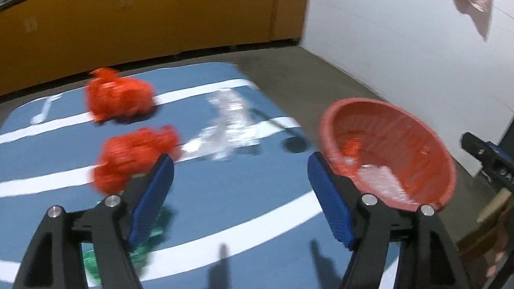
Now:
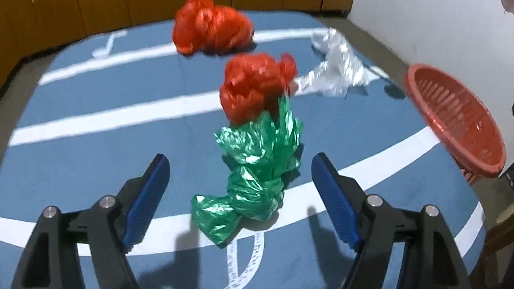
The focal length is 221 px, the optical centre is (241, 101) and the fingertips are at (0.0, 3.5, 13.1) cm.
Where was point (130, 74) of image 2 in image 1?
[55, 142]
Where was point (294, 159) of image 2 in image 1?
[157, 227]
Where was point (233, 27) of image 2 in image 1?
[131, 98]
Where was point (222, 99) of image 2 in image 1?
[95, 178]
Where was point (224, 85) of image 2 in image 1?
[97, 166]
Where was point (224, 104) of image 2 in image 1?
[96, 183]
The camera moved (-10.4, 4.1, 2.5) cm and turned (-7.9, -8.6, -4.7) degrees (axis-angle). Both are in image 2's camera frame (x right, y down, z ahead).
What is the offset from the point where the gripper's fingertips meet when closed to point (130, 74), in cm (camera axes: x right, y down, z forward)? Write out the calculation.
Same point in image 1: (55, 142)
Lens distortion: too large to triangulate
Estimated depth ≈ 27.4 cm
Right of the camera ≈ -15.3 cm
Down from the camera ≈ -3.7 cm
From the fingertips = (right, down, depth) - fingertips = (-15.3, -3.7, 27.4) - (0.0, 3.5, 13.1) = (-15.3, -7.2, 14.3) cm
Between the fingers? no
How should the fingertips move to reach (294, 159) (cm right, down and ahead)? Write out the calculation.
Same point in image 1: (157, 227)
Lens distortion: too large to triangulate
Estimated depth ≈ 16.8 cm
Right of the camera ≈ 4.2 cm
Down from the camera ≈ 4.6 cm
From the fingertips = (right, down, depth) - fingertips = (4.2, 4.6, 16.8) - (0.0, 3.5, 13.1) = (4.2, 1.1, 3.7) cm
Between the fingers? no
